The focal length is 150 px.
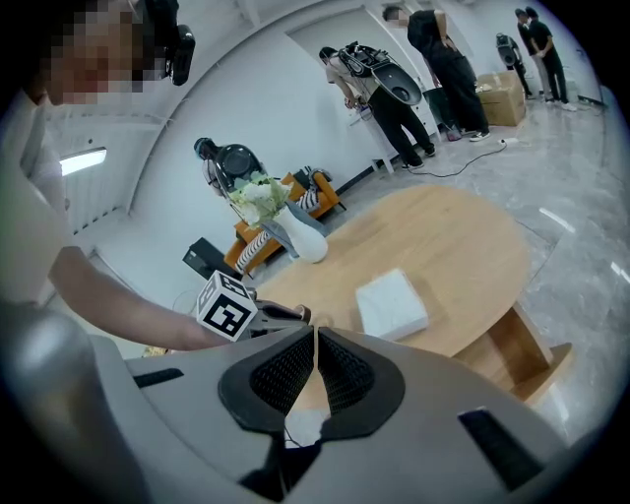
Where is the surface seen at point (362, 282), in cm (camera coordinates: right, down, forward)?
(10.5, 6.3, 33.4)

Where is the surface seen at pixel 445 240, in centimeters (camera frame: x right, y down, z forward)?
(26.6, -3.0, 25.3)

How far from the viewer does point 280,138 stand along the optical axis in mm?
1632

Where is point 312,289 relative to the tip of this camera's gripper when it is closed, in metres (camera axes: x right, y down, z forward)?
(-0.007, 0.050, 0.321)

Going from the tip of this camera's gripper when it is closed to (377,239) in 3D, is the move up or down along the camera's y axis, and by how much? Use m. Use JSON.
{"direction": "up", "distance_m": 0.095}

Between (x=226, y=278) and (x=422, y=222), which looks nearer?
(x=226, y=278)

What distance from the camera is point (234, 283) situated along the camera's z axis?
231 millimetres

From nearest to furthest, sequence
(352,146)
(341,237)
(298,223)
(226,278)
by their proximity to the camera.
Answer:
(226,278)
(298,223)
(341,237)
(352,146)

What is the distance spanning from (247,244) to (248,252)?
433mm

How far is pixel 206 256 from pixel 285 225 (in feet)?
7.886

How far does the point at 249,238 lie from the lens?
214.6 cm

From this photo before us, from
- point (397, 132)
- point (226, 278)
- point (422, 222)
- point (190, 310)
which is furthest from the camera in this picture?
point (190, 310)

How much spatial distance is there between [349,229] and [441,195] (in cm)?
30.5

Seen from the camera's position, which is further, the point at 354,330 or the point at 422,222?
the point at 422,222

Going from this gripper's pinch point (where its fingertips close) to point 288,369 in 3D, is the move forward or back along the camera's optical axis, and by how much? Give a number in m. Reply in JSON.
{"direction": "back", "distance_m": 0.030}

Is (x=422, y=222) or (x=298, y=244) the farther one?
(x=298, y=244)

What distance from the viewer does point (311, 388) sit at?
231mm

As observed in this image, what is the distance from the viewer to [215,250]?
90.70 inches

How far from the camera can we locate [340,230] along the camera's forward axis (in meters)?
0.546

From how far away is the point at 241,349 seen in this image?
0.241ft

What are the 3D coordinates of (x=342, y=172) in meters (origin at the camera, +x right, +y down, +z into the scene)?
(0.356, -1.186, 1.974)

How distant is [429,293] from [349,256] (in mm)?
234

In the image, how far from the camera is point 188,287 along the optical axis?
7.598ft

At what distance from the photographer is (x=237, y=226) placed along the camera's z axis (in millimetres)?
2084

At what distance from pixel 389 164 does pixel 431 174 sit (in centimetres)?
59.8

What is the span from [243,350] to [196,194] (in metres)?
2.709

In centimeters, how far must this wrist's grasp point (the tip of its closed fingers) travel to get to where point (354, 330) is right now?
20.2
